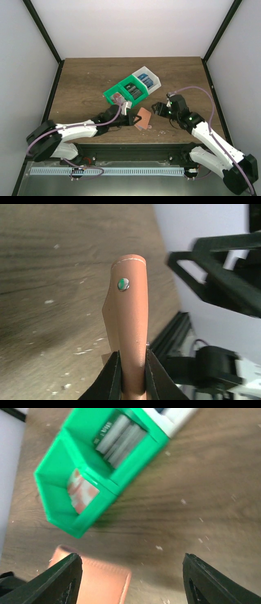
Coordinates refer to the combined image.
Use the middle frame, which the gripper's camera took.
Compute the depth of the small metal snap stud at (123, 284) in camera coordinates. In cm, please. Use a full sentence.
Along the camera's viewing axis, the small metal snap stud at (123, 284) is 8.5 centimetres out.
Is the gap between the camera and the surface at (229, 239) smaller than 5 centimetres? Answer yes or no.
No.
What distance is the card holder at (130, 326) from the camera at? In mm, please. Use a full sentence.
The card holder at (130, 326) is at a depth of 83 millimetres.
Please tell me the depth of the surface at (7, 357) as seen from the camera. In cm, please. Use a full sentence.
From the lens, the surface at (7, 357) is about 15.1 centimetres away.
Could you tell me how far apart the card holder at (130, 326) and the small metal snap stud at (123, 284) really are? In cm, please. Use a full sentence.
The vector from the card holder at (130, 326) to the small metal snap stud at (123, 284) has a length of 2.2 centimetres.
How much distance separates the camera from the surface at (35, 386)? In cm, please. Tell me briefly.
The surface at (35, 386) sits 16.6 centimetres from the camera.
